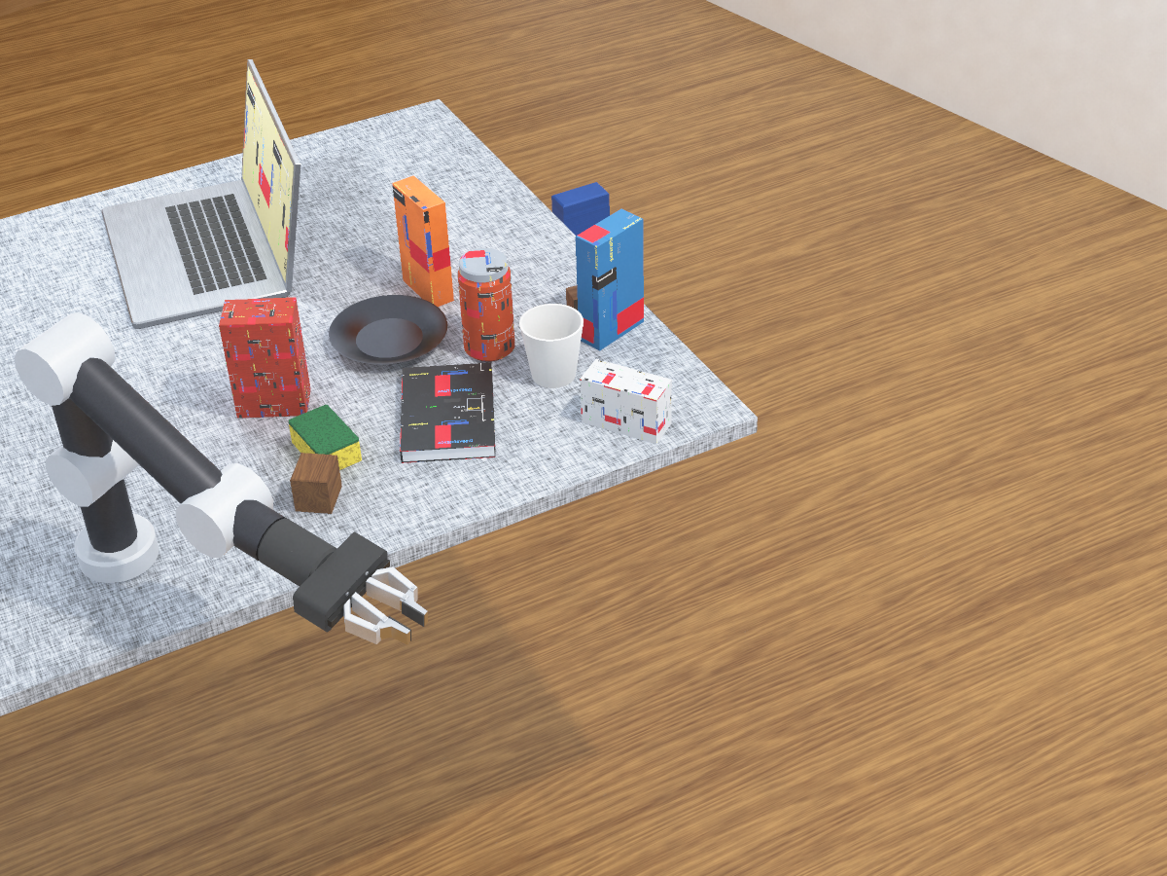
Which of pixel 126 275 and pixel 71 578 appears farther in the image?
pixel 126 275

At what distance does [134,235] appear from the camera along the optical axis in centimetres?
269.2

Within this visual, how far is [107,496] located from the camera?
80.37 inches

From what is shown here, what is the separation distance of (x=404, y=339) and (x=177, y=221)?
0.498m

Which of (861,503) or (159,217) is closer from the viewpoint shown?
(159,217)

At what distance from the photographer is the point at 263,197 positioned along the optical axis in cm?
266.3

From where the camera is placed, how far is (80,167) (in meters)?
4.729

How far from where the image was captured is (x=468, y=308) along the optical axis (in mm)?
2376

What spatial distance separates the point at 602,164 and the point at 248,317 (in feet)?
8.306

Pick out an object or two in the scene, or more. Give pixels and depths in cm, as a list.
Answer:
- sponge [325,435]: 225.0 cm

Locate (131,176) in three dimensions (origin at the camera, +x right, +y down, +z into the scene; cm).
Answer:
(-123.3, -71.3, 468.5)

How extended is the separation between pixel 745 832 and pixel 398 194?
1.248 m

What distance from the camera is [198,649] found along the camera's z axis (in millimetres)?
3304

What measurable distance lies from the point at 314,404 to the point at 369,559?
0.529 m

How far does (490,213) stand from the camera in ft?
8.975

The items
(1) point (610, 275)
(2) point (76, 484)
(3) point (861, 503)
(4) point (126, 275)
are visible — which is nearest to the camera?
(2) point (76, 484)

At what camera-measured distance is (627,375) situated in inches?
89.53

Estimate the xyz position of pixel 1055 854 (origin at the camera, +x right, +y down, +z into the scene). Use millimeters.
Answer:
(794, 699, 2886)
